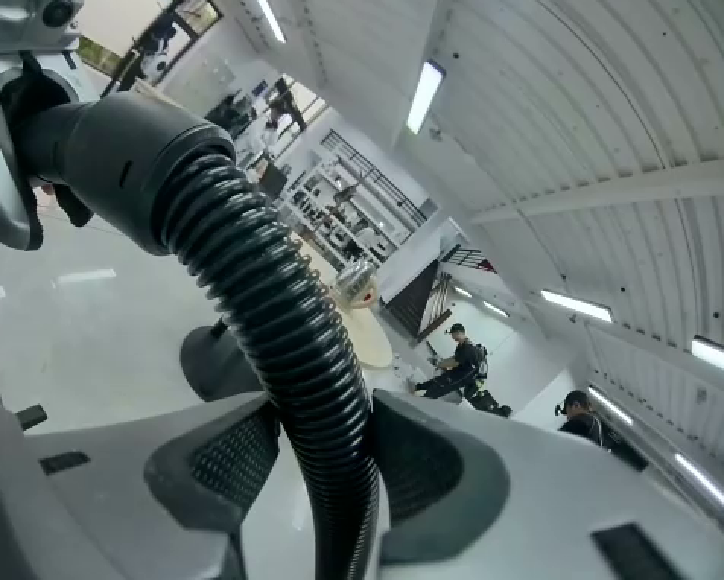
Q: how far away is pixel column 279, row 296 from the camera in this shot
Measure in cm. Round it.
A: 7 cm
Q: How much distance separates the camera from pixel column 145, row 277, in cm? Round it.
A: 100 cm
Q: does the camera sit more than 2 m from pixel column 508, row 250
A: yes
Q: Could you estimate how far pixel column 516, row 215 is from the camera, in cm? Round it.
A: 264 cm
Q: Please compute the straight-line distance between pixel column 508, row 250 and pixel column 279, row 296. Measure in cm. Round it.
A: 466 cm
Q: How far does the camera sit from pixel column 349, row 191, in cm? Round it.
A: 237 cm
